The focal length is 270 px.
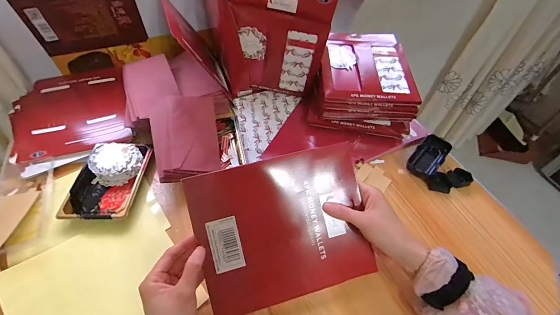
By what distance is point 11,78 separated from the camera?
604 millimetres

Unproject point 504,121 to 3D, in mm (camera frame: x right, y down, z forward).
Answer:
(1375, -218, 1668)

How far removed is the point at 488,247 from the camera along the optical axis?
1.462 ft

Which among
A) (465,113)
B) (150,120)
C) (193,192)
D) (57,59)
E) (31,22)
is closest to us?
(193,192)

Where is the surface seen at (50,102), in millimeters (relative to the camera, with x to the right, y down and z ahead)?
(-520, -125, 617)

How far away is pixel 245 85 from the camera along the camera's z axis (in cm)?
65.7

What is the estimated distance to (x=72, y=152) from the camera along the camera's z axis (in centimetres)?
53.7

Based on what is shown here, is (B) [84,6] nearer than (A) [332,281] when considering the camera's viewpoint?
No

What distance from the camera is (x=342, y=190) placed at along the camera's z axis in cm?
39.0

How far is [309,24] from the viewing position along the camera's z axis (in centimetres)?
52.6

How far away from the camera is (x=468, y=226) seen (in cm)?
46.8

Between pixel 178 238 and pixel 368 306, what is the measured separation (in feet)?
1.012

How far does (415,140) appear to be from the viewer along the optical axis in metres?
0.585

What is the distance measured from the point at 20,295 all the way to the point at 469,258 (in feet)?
2.189

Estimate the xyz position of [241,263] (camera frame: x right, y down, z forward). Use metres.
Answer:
(-0.053, 0.143, 0.368)

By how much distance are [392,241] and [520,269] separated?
252 millimetres

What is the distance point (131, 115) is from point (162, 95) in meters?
0.072

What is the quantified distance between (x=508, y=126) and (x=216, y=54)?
184.7 centimetres

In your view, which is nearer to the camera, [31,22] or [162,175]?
[162,175]

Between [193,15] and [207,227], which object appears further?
[193,15]

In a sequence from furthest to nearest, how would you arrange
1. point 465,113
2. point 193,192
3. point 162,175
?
1. point 465,113
2. point 162,175
3. point 193,192

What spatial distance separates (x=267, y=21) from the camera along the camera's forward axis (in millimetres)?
537

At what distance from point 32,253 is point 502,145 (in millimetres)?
2148
